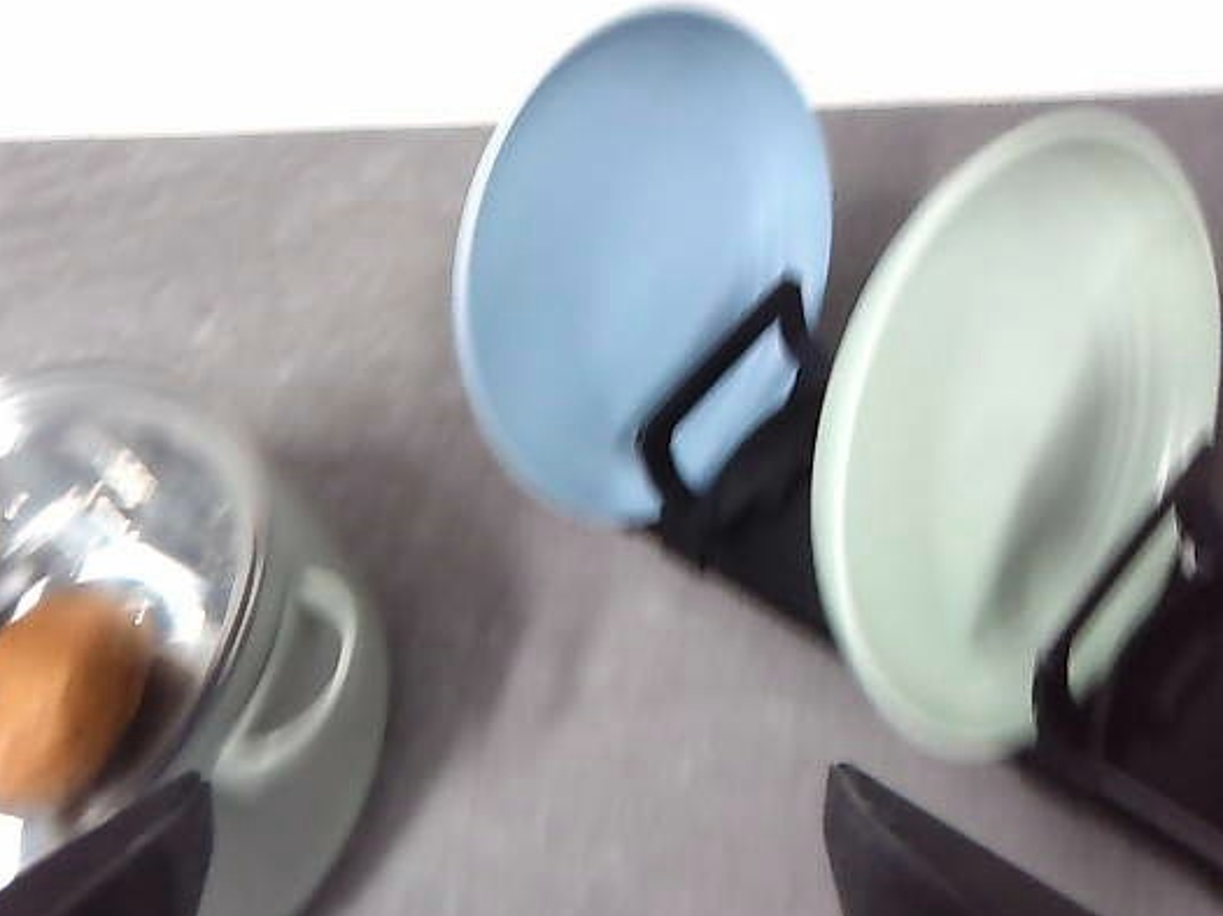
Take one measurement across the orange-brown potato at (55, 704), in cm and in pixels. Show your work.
Real size ~ 8.9 cm
Edge pixels: (28, 805), (87, 589)
Apparent size = sqrt((87 - 28)**2 + (805 - 589)**2) = 224 px
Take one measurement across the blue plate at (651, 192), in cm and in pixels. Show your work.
Real size ~ 19.4 cm
Edge pixels: (487, 434), (782, 67)
Apparent size = sqrt((782 - 487)**2 + (434 - 67)**2) = 471 px
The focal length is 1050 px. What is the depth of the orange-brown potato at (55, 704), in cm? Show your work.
Depth = focal length * real size / apparent size = 1050 * 8.9 / 224 = 41.7 cm
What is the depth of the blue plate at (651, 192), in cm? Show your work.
Depth = focal length * real size / apparent size = 1050 * 19.4 / 471 = 43.2 cm
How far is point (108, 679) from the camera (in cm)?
43.5
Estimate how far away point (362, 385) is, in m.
0.615
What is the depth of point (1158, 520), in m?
0.356
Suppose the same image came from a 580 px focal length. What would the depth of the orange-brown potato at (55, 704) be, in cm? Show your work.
Depth = focal length * real size / apparent size = 580 * 8.9 / 224 = 23.0 cm
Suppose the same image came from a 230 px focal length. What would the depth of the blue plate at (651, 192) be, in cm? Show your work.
Depth = focal length * real size / apparent size = 230 * 19.4 / 471 = 9.5 cm
